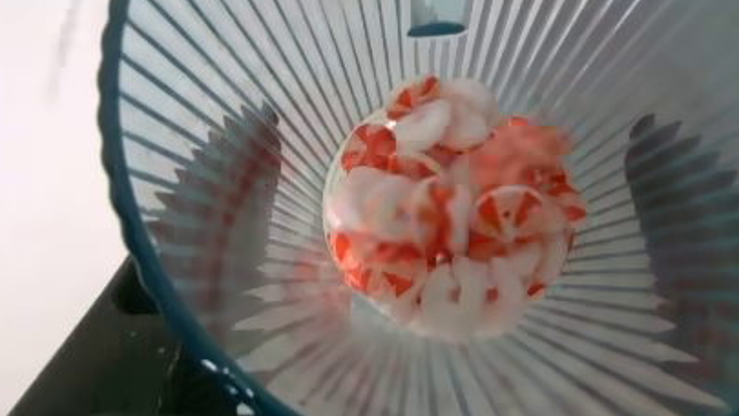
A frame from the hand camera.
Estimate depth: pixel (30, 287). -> 340 mm
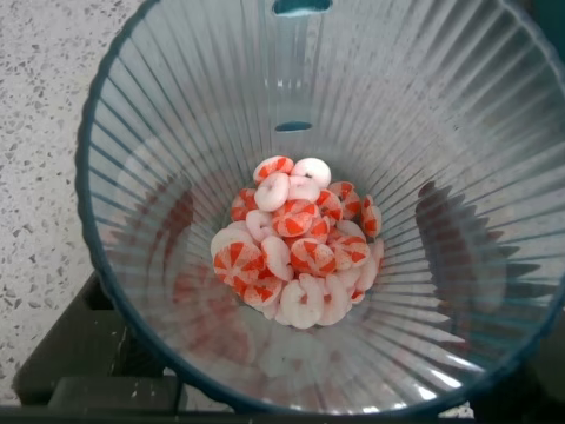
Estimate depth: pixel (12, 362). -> 153 mm
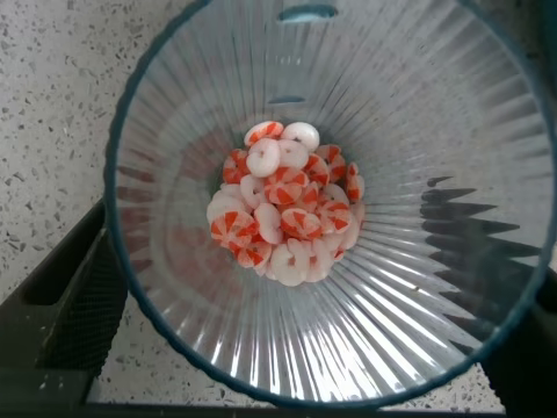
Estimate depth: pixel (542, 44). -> 186 mm
